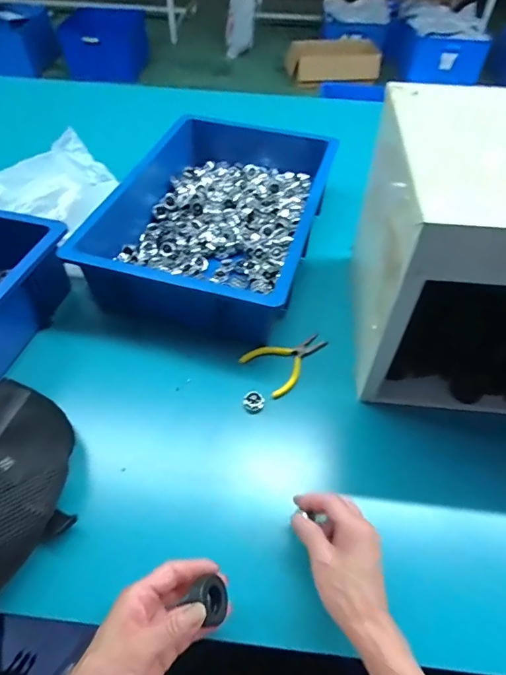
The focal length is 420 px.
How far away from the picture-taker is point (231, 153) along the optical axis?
0.847m

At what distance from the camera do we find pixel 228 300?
567mm

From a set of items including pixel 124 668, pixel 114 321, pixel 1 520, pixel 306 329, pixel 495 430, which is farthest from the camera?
pixel 306 329

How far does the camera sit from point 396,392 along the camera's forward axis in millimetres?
548

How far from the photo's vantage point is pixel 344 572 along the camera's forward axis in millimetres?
356

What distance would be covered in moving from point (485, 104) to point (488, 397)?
1.195ft

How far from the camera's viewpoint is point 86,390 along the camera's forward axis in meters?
0.578

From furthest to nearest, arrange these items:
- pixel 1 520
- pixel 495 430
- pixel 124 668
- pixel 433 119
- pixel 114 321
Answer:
pixel 114 321 > pixel 495 430 > pixel 433 119 > pixel 1 520 > pixel 124 668

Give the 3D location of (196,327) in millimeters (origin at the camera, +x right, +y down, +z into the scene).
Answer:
(-79, -14, 589)

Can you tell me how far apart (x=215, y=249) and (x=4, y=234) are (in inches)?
15.57

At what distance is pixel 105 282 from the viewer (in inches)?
23.72

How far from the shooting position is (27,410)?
474 millimetres

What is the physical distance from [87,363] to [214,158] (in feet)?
1.636

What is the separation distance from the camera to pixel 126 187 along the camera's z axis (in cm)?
66.4

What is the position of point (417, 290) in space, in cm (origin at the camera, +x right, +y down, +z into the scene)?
(15.6, -4.4, 39.8)

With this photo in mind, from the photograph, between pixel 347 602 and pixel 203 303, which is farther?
pixel 203 303

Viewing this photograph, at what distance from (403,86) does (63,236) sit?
48.5 centimetres

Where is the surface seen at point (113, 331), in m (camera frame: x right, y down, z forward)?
(-0.204, -0.009, 0.611)

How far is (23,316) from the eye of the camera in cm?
57.0

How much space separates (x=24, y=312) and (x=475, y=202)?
549 mm

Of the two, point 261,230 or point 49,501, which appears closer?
point 49,501

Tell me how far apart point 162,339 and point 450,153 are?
418mm

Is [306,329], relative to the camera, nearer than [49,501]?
No
